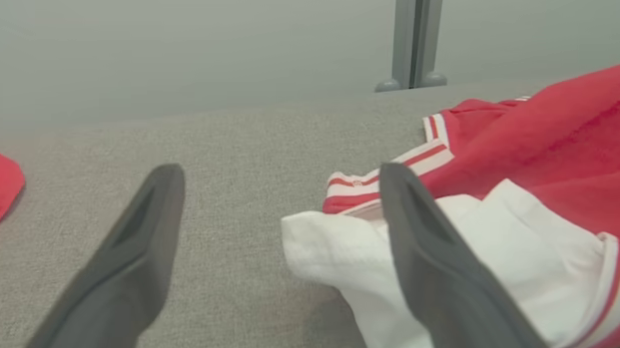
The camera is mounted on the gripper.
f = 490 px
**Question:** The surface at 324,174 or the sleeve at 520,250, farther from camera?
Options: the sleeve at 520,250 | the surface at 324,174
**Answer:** the surface at 324,174

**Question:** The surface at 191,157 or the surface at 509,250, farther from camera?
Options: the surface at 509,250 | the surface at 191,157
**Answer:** the surface at 191,157

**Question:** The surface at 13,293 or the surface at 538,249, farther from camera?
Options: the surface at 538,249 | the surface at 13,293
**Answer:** the surface at 13,293

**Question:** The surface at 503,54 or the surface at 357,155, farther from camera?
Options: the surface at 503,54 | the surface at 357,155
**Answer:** the surface at 503,54

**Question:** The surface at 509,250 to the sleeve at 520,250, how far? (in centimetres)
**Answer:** 0.4 cm.

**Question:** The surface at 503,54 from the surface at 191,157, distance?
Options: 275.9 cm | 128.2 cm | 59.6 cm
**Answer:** 59.6 cm

